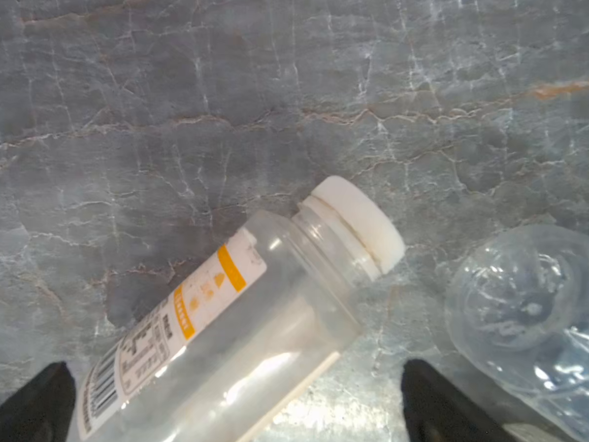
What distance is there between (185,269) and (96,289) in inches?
1.73

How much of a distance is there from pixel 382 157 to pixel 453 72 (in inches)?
1.97

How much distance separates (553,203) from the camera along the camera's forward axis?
0.193m

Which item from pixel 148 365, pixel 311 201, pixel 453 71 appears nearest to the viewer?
pixel 148 365

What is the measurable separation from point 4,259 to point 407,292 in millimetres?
196

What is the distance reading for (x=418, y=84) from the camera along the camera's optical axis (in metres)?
0.168

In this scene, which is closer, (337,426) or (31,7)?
(31,7)

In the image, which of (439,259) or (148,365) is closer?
(148,365)

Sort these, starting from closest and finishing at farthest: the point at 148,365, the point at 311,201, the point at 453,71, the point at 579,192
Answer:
1. the point at 148,365
2. the point at 311,201
3. the point at 453,71
4. the point at 579,192

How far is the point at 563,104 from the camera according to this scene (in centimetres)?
18.6

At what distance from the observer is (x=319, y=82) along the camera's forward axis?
0.516 feet

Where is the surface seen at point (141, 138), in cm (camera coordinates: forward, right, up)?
(14.2, -7.1, 3.6)

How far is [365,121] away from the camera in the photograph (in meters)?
0.165

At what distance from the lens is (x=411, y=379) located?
0.334ft

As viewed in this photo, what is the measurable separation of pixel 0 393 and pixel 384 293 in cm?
19.5

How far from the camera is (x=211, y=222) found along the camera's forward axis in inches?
6.11

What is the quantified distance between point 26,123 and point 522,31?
23.6 centimetres

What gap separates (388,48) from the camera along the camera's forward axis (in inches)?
6.39

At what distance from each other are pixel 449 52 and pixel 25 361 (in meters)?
0.247

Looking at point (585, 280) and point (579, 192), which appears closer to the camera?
point (585, 280)

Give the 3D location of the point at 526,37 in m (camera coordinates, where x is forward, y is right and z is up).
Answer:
(0.177, 0.107, 0.082)

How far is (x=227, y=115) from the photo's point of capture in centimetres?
15.0

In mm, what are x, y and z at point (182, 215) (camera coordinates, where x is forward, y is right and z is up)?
(152, -54, 3)
